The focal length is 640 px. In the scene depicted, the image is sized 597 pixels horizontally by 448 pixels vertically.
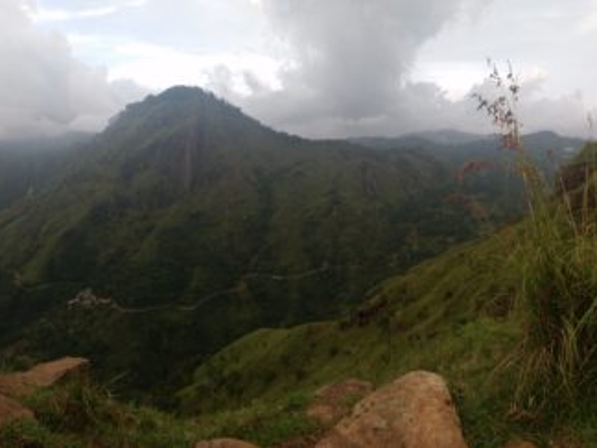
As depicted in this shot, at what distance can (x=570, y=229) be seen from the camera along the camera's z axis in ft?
18.4

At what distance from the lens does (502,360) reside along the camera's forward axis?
6005 millimetres

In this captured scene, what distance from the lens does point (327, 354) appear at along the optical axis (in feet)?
246

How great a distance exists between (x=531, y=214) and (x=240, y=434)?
3.47 m

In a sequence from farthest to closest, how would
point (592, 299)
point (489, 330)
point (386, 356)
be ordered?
1. point (386, 356)
2. point (489, 330)
3. point (592, 299)

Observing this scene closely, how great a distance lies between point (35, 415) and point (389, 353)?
44.0m

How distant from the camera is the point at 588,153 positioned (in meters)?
5.79

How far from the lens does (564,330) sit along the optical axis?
5.05 meters

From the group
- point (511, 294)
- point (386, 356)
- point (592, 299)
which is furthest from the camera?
point (386, 356)

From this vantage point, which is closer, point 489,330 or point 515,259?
point 515,259

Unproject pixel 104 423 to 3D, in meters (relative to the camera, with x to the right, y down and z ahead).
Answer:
(-1.89, 1.94, 6.30)

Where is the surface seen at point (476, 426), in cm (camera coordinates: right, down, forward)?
(151, 171, 535)

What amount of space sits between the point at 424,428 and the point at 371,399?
0.74 m

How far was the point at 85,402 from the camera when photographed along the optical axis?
6267 millimetres

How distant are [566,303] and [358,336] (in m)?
71.2

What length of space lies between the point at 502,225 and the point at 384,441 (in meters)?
2.24

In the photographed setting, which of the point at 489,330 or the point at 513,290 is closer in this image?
the point at 513,290

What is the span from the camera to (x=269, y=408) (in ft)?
23.5

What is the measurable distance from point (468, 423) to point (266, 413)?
2.29m

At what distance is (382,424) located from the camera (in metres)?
5.31

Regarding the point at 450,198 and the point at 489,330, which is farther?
the point at 489,330

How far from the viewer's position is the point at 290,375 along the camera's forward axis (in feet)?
241

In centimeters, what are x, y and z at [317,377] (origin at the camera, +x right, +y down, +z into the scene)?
(187, 1403, 5866)
